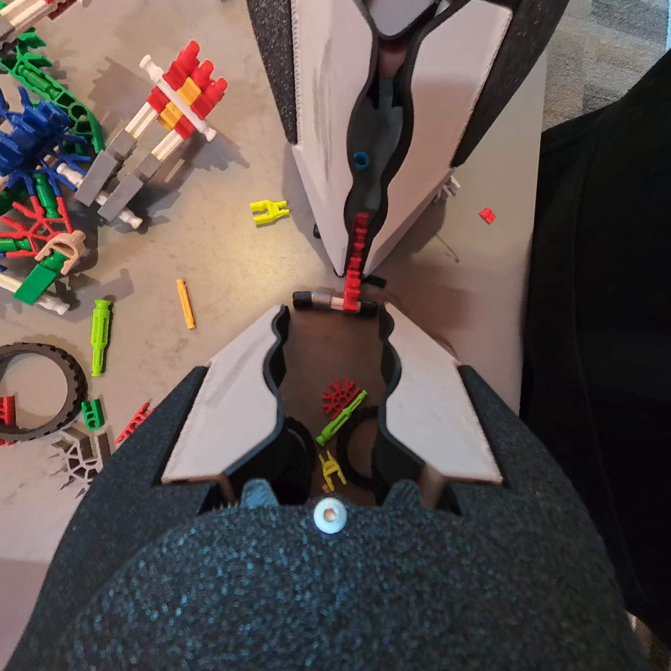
> Please report the distance between the lens and the spot at (616, 125).
(A) 29.3 cm
(B) 14.6 cm
(C) 58.9 cm
B
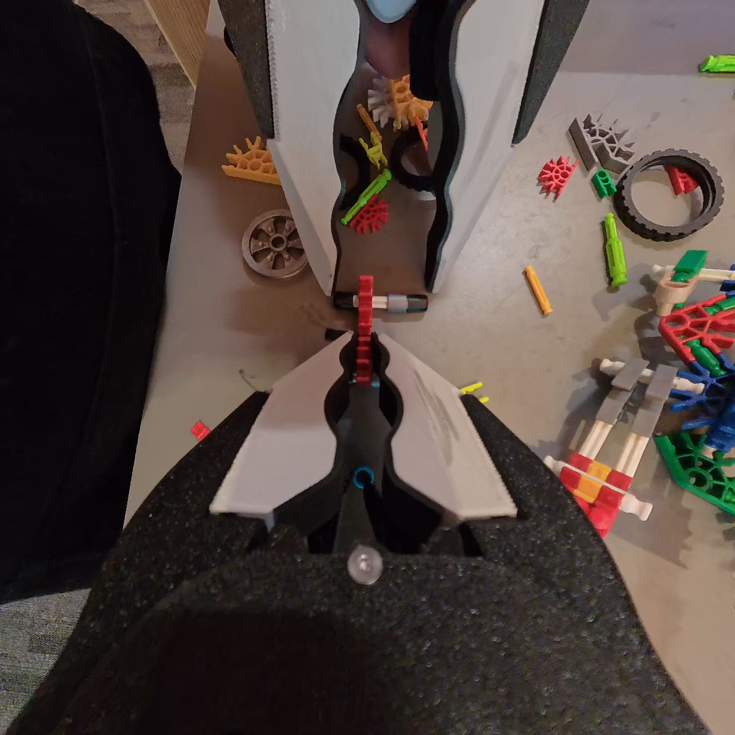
> Please report the distance between the lens and the spot at (317, 136).
(A) 4.3 cm
(B) 6.5 cm
(C) 9.8 cm
C
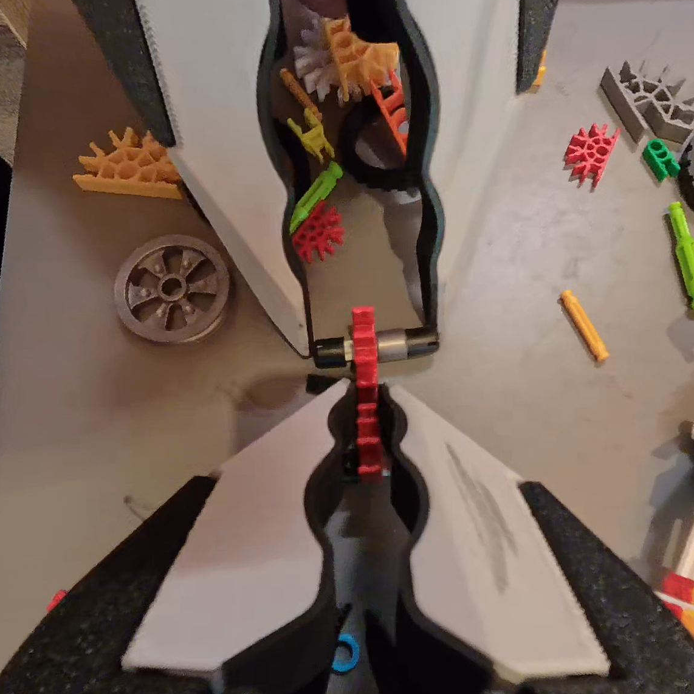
> Please report the distance between the lens and the spot at (665, 618).
(A) 6.1 cm
(B) 18.6 cm
(C) 10.7 cm
(D) 32.5 cm
A
